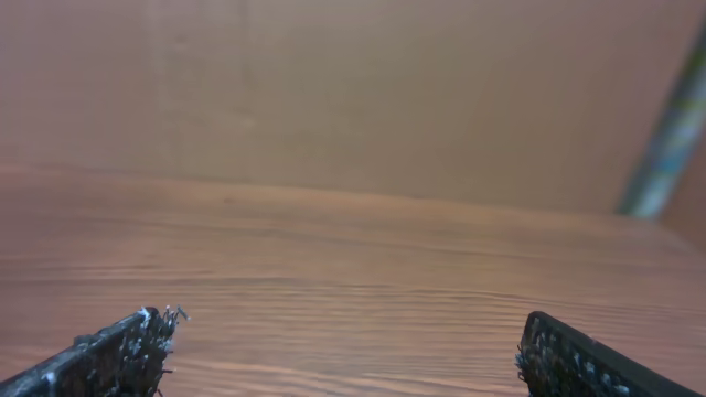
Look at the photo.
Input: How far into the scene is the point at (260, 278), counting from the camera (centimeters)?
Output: The estimated depth of the point at (260, 278) from the camera is 40.3 cm.
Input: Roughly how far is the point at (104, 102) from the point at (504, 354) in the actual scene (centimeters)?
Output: The point at (104, 102) and the point at (504, 354) are 68.2 cm apart.
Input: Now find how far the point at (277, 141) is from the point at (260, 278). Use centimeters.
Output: From the point at (260, 278) to the point at (277, 141) it is 27.9 cm.
